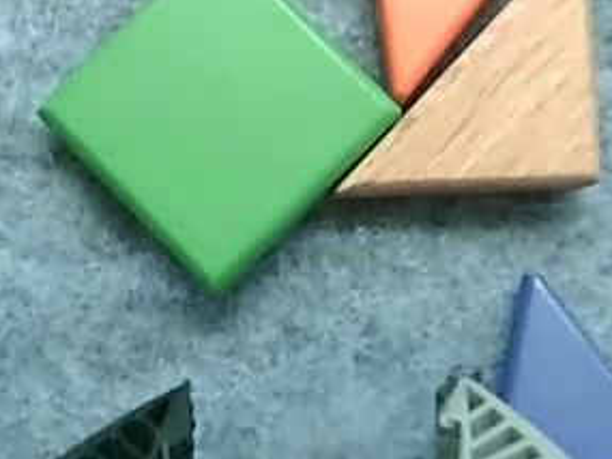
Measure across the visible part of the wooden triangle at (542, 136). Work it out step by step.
Physical size ≈ 2.4 cm
Edge pixels: (457, 58), (590, 180)
Size in pixels = √((590 − 457)² + (180 − 58)²) = 180 px
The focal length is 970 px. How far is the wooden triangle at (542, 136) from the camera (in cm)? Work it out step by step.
Distance from the camera = focal length × physical size ÷ size in pixels = 970 × 2.4 ÷ 180 = 12.9 cm
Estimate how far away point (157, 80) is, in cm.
12.9
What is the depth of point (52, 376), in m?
0.135
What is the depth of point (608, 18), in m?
0.137
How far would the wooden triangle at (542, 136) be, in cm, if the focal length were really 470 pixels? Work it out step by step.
Distance from the camera = focal length × physical size ÷ size in pixels = 470 × 2.4 ÷ 180 = 6.3 cm
